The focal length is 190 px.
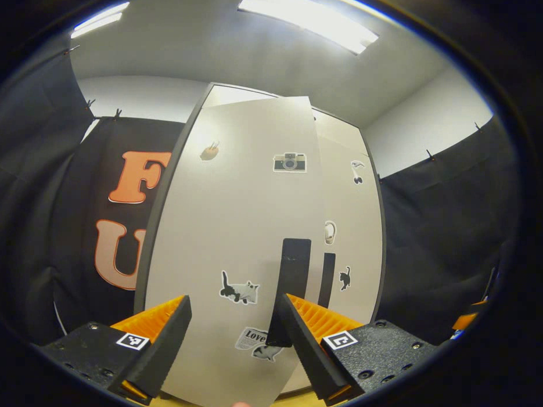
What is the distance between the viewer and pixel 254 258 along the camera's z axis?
252 mm

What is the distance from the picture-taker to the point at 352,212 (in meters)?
0.38

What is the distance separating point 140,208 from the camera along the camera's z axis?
2.111 ft

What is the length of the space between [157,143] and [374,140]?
187.2 cm

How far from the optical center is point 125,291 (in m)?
0.53

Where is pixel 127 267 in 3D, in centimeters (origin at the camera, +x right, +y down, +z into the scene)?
(-59.3, 31.4, 56.5)

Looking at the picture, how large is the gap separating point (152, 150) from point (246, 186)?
0.71 m

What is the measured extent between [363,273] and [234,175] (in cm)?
34.3

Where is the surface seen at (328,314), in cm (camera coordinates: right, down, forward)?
(4.4, 8.6, 10.3)

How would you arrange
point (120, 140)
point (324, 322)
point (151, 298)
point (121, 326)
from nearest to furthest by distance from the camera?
1. point (121, 326)
2. point (324, 322)
3. point (151, 298)
4. point (120, 140)

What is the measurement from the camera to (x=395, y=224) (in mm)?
1144

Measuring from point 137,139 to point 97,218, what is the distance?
1.580ft

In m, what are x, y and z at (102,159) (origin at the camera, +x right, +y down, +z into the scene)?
(-0.802, -0.258, 0.597)

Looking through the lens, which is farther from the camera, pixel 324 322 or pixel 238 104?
pixel 238 104

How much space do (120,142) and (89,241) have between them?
0.58m

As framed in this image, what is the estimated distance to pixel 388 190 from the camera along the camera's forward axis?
1225 millimetres

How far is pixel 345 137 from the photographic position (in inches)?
18.95

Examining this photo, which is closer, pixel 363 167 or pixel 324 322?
pixel 324 322

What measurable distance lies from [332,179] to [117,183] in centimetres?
84.6

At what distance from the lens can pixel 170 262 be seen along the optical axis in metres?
0.24

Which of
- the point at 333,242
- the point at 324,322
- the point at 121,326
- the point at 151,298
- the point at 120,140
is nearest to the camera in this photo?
the point at 121,326

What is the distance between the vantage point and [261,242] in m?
0.26

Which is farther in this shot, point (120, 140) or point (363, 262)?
point (120, 140)
